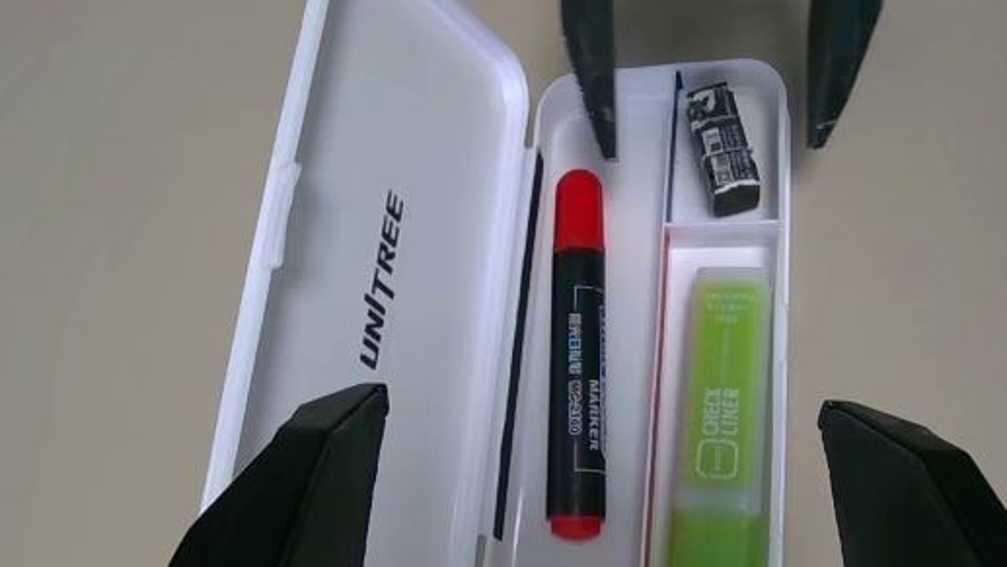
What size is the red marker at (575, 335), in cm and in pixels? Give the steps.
True size ~ 12.5 cm
Edge pixels: (575, 170), (575, 540)
Size in the image = 540 - 170 = 370 px
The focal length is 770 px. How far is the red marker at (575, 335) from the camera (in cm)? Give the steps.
Distance from the camera = focal length * true size / size in the image = 770 * 12.5 / 370 = 26.0 cm
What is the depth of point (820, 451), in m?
0.229
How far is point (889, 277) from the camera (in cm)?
23.7
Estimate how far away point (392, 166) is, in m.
0.227
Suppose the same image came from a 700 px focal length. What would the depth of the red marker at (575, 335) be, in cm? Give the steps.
Distance from the camera = focal length * true size / size in the image = 700 * 12.5 / 370 = 23.6 cm
